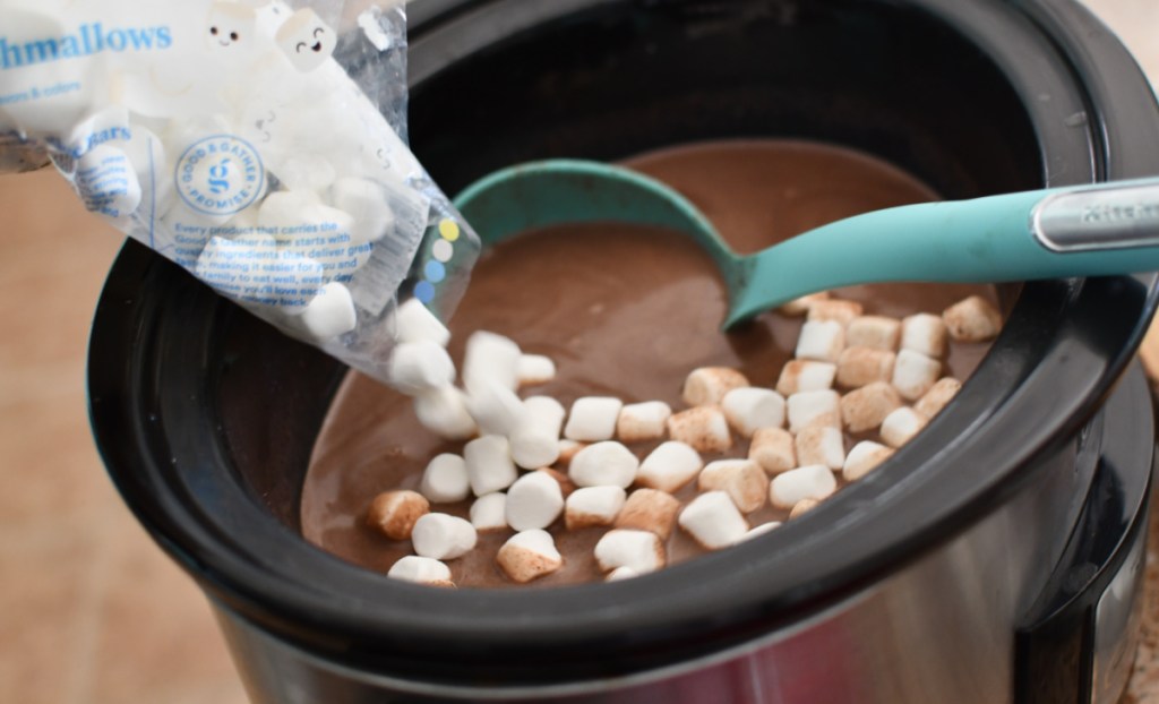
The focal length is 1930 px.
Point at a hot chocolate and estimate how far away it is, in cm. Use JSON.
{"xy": [617, 332], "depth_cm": 48.4}
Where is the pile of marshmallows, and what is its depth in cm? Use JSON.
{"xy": [702, 428], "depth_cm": 44.7}
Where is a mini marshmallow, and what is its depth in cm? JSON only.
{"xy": [604, 465], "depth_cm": 44.1}
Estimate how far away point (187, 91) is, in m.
0.40
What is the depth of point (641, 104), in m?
0.52
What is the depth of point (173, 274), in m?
0.42
